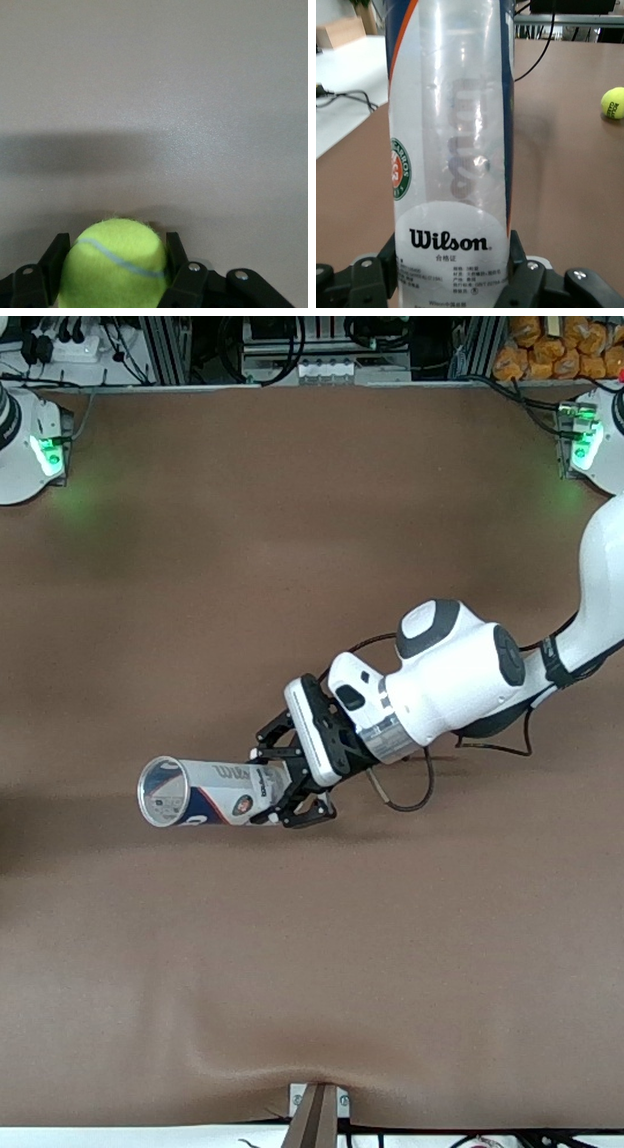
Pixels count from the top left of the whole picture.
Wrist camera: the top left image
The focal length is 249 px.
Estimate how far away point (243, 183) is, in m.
0.17
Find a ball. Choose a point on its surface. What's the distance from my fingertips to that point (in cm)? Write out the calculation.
Where the fingertips would meet: pixel (118, 245), depth ≈ 16.4 cm
Ball: pixel (113, 276), depth ≈ 11.5 cm
Ahead = object depth - fingertip depth = 11.5 - 16.4 = -4.9 cm
Right of the fingertips ≈ 0.1 cm
Down from the fingertips ≈ -0.3 cm
Straight-line distance = √(ahead² + right² + down²) = √((-4.9)² + 0.1² + (-0.3)²) = 4.9 cm
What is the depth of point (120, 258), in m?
0.12
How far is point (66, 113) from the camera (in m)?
0.17
